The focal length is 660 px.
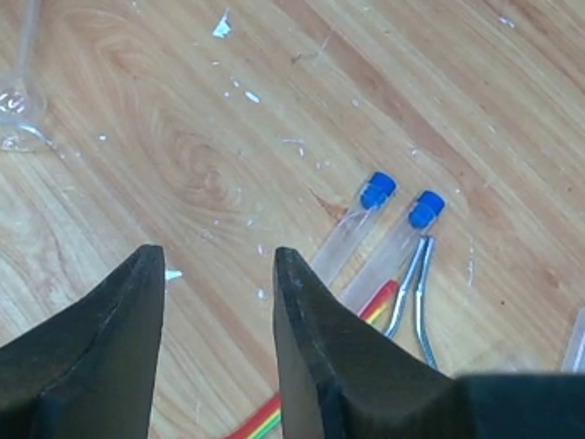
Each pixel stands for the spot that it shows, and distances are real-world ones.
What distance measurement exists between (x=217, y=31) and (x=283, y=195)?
95 mm

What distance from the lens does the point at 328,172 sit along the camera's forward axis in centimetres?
33.3

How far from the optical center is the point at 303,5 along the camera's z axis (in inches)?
13.81

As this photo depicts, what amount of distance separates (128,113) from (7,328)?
4.63 inches

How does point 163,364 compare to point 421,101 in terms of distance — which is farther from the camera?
point 421,101

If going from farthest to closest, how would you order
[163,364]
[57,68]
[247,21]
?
1. [247,21]
2. [57,68]
3. [163,364]

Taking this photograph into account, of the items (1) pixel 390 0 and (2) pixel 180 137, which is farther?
(1) pixel 390 0

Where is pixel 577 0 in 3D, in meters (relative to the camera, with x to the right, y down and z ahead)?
(0.163, -0.126, 0.379)

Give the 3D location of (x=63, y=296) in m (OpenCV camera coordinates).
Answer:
(-0.107, 0.036, 0.299)

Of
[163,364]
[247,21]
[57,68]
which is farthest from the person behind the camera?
[247,21]

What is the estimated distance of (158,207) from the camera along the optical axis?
1.034 feet

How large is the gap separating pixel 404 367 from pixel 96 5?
0.304 metres

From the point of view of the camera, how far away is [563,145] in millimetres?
357

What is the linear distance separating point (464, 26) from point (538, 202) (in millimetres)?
105

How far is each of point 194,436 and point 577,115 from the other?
260 mm

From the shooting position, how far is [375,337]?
3.80 inches

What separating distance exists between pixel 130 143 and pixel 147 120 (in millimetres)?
15

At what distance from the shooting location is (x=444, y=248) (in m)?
0.334

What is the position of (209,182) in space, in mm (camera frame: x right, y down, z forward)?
(-42, -19, 322)

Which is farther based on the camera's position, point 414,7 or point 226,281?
point 414,7

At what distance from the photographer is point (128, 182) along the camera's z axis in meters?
0.315

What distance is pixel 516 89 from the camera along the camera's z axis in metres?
0.360

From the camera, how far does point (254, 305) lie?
1.026 ft
